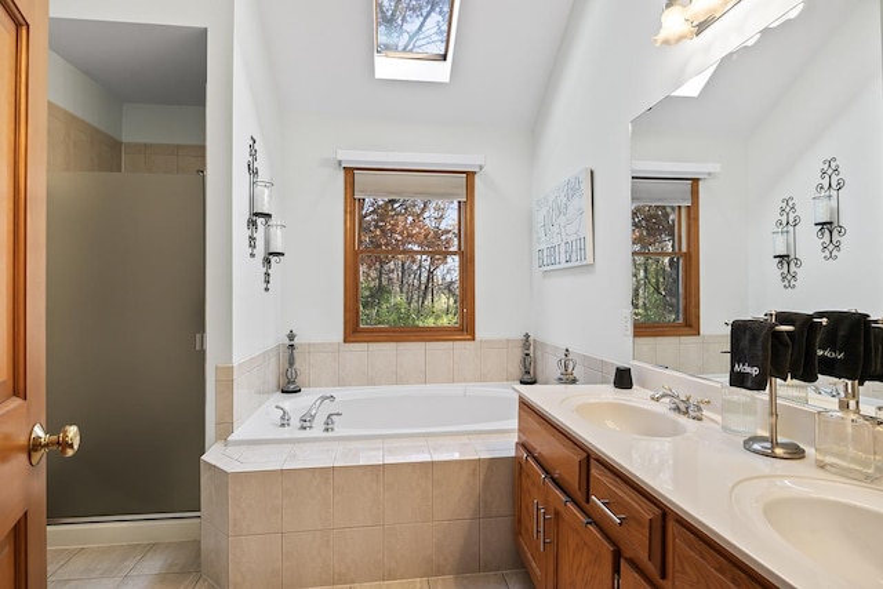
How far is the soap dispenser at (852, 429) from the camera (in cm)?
99.7
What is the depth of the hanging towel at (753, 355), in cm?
111.8
